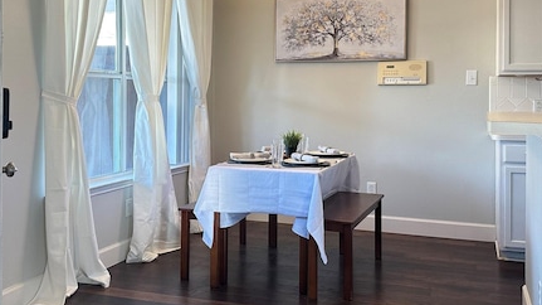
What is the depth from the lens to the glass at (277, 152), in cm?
339.5
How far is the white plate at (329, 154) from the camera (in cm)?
376.2
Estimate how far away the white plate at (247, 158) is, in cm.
346.9
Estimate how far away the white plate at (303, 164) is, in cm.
331.2
